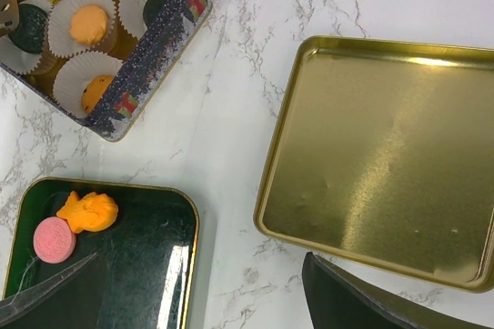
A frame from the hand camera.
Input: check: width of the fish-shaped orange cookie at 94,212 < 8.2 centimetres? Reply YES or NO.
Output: YES
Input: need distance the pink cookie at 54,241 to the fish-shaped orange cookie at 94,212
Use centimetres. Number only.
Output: 5.6
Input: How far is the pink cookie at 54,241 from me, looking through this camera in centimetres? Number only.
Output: 33.8
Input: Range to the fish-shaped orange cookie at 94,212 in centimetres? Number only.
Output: 31.8
